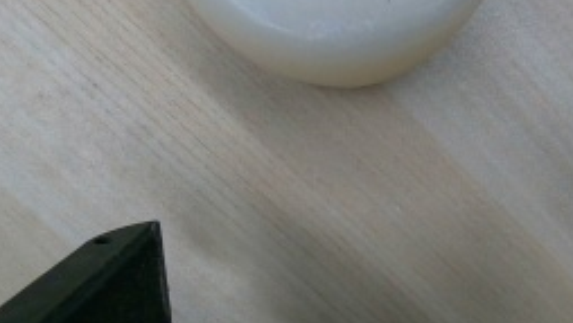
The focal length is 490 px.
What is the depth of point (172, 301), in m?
0.125
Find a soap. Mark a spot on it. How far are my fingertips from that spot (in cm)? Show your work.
Where the fingertips would meet: at (389, 238), depth ≈ 11.2 cm
Soap: at (337, 1), depth ≈ 7.8 cm
Forward = object depth - fingertip depth = 7.8 - 11.2 = -3.4 cm
Right of the fingertips ≈ -1.1 cm
Down from the fingertips ≈ -4.0 cm
Straight-line distance = √(forward² + right² + down²) = √((-3.4)² + (-1.1)² + (-4.0)²) = 5.4 cm
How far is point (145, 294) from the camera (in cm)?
8.2
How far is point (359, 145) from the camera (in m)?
0.121
